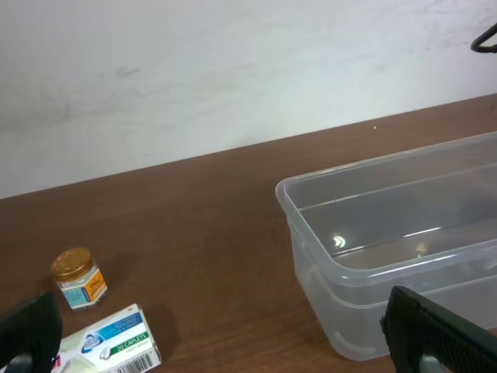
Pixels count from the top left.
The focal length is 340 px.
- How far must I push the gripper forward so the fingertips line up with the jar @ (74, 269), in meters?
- 0.177 meters
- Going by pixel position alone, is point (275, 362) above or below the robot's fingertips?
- Below
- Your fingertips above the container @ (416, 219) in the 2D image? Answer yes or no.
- No
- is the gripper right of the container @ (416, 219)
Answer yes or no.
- No
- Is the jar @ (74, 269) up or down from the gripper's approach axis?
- Down
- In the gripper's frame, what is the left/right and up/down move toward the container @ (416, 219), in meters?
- Right by 0.197 meters and down by 0.109 meters
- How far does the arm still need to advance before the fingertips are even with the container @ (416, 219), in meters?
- 0.225 meters
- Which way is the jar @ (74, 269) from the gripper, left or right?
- Left
